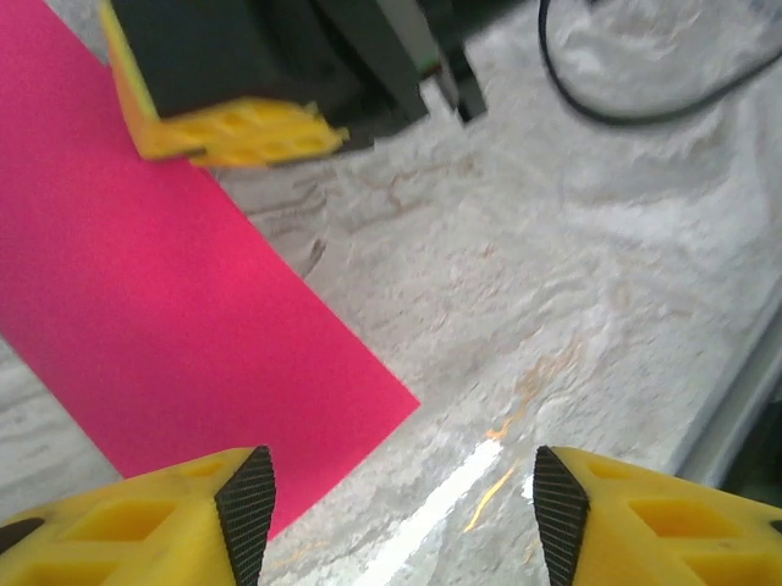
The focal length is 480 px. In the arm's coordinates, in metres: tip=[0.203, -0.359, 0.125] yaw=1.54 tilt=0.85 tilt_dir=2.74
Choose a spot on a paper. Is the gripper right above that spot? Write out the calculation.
Paper: pixel (153, 310)
Going straight down, the gripper lands at: (299, 465)
Gap right in the image ≈ -0.061 m
Gap up in the image ≈ 0.056 m
Image right, in the arm's axes = (cos(yaw), sin(yaw)) = (cos(1.54), sin(1.54)) = (0.031, 1.000)
Image up, in the arm's axes = (-sin(yaw), cos(yaw)) = (-1.000, 0.031)
Move = gap right * image right + gap up * image up = -0.061 * (0.031, 1.000) + 0.056 * (-1.000, 0.031) = (-0.058, -0.059) m
Goal = tip + move = (0.203, -0.359) + (-0.058, -0.059) = (0.145, -0.418) m
Distance to move = sqrt((-0.058)^2 + (-0.059)^2) = 0.083 m
Lined up (within 0.02 m)? 0.083 >= 0.02, so no
